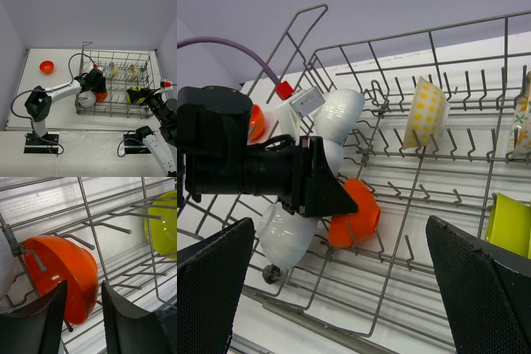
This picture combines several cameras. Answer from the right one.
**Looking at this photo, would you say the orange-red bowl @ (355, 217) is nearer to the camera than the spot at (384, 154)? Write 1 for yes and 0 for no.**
1

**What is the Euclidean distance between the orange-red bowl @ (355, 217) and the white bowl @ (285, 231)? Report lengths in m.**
0.105m

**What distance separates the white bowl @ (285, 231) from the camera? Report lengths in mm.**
423mm

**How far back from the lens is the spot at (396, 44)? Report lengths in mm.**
700mm

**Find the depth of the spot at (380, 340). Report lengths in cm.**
39.0cm

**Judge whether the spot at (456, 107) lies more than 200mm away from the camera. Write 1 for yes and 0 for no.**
1

